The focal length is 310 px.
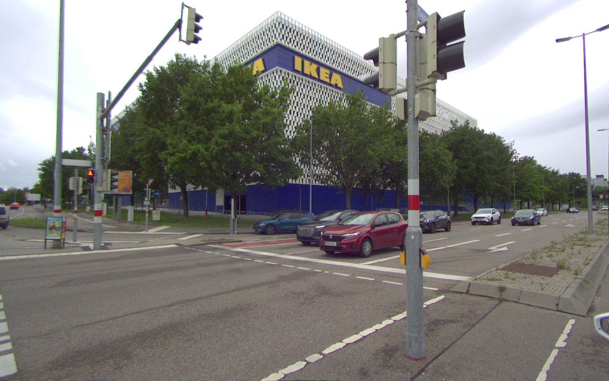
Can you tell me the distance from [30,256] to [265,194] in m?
37.1

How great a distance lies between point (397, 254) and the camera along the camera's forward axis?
1012 centimetres

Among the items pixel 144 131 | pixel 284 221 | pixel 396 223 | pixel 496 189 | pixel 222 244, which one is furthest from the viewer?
pixel 496 189

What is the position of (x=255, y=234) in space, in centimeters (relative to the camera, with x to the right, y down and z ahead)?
(-322, 251, 1956)

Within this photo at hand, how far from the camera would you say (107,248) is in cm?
1240

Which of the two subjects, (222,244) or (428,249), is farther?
(222,244)

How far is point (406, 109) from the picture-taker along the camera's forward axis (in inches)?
121

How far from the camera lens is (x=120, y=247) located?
41.4 feet

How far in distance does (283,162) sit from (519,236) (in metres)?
19.1

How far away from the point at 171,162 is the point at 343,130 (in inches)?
605

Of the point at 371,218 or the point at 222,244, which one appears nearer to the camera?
the point at 371,218

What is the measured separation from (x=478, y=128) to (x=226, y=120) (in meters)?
55.2

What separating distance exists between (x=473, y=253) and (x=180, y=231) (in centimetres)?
1818

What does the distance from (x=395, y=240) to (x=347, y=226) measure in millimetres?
2482

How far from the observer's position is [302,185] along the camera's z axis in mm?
48574

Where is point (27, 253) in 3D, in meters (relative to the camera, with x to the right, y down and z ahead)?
(-9.63, 2.00, 10.76)

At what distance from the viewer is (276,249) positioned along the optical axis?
12.3 meters

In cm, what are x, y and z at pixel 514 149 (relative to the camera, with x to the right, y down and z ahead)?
(5091, -1026, 7679)

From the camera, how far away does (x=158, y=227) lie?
24.3 meters

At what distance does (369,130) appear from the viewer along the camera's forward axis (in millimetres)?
29783

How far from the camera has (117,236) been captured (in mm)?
17509

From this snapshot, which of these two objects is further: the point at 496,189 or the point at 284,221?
the point at 496,189

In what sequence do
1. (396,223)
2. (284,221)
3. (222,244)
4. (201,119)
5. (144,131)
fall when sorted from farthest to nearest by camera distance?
(144,131) → (201,119) → (284,221) → (222,244) → (396,223)
